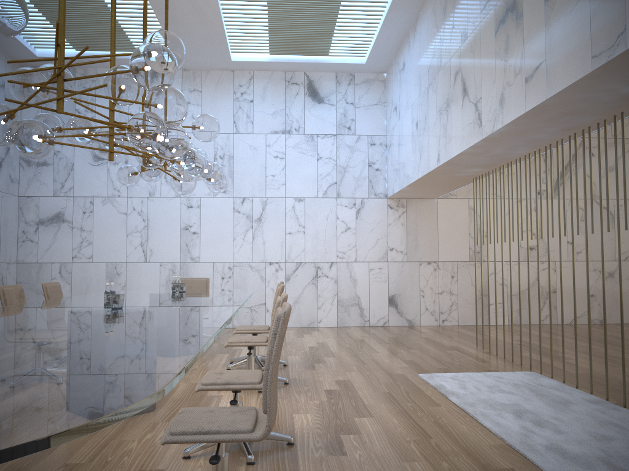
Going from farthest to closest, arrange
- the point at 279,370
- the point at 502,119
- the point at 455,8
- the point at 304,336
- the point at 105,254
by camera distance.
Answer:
the point at 105,254 → the point at 304,336 → the point at 455,8 → the point at 279,370 → the point at 502,119

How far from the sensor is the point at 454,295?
1067cm

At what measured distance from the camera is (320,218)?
10580 millimetres

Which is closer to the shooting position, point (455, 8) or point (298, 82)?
point (455, 8)

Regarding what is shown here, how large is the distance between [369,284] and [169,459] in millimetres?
7502

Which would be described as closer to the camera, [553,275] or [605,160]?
[605,160]

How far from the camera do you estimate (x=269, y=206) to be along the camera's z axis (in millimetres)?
10528

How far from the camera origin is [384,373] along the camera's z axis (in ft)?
19.6

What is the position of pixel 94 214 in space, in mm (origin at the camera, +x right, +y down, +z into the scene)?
(-4164, -389, 10300)

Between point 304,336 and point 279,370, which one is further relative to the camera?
point 304,336

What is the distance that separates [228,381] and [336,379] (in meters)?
2.41

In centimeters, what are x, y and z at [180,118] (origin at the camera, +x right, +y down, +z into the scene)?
(-88, -77, 358)

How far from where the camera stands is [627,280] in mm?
10919

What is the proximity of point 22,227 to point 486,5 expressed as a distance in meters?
8.86

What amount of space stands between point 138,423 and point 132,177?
3559 millimetres

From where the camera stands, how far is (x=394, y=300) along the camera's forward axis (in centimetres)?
1059

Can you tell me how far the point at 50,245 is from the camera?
1022 centimetres

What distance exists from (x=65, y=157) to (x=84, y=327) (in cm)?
823

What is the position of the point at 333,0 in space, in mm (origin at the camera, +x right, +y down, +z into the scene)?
(277, -3476, 8059)

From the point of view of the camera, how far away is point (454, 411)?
14.4 feet

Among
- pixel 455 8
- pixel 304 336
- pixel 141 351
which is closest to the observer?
pixel 141 351

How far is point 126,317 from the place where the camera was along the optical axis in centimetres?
373

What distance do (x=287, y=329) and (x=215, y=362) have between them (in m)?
3.55
